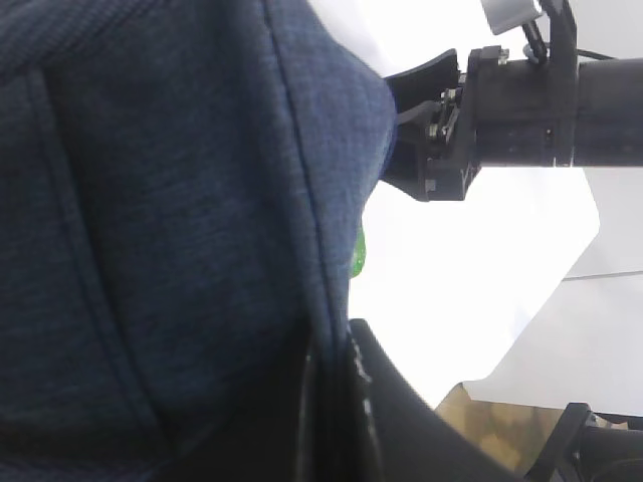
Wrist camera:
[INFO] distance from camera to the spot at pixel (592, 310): 119.1 centimeters
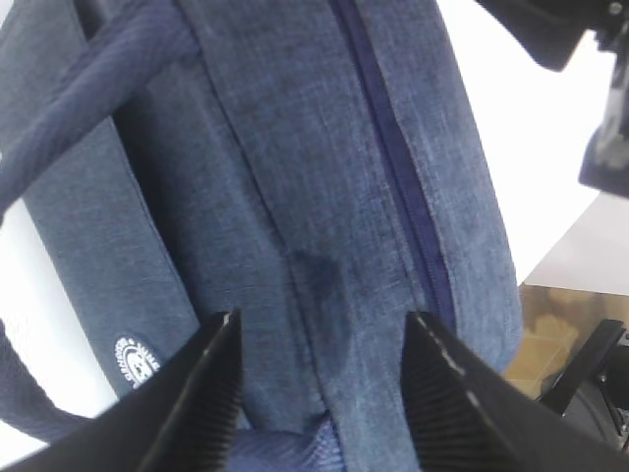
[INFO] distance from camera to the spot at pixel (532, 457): 6.3 centimeters
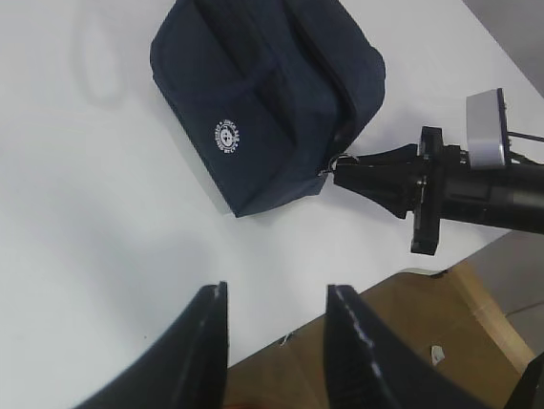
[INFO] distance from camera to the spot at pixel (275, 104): 39.0 centimeters
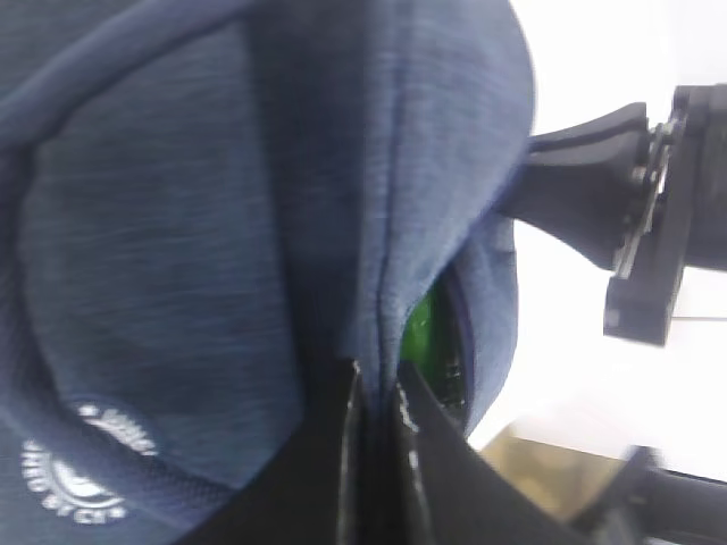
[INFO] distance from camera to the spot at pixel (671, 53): 61.8 centimeters
